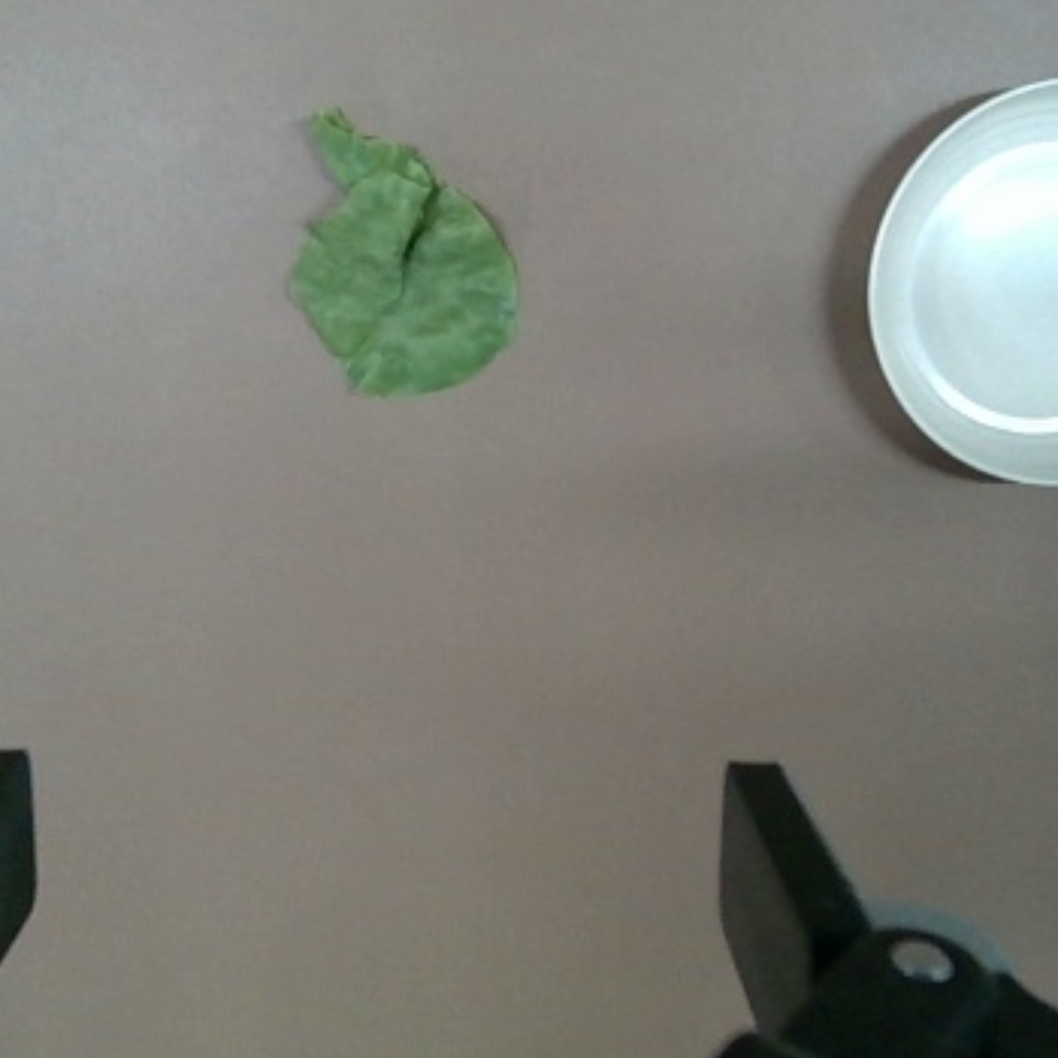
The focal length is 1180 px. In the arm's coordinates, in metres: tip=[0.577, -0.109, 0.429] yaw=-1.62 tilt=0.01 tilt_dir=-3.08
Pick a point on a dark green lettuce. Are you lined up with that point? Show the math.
Dark green lettuce: at (406, 267)
Spot straight below the gripper: (433, 413)
Error right in the picture ≈ -0.012 m
Error up in the picture ≈ 0.074 m
Picture right, in the arm's axes = (cos(yaw), sin(yaw)) = (cos(-1.62), sin(-1.62)) = (-0.049, -0.999)
Picture up, in the arm's axes = (-sin(yaw), cos(yaw)) = (0.999, -0.049)
Move = error right × picture right + error up × picture up = -0.012 × (-0.049, -0.999) + 0.074 × (0.999, -0.049) = (0.075, 0.008) m
New position = tip + move = (0.577, -0.109) + (0.075, 0.008) = (0.652, -0.101) m
Distance to move = √(0.075² + 0.008²) = 0.075 m
Lined up (within 0.02 m)? 0.075 ≥ 0.02, so no
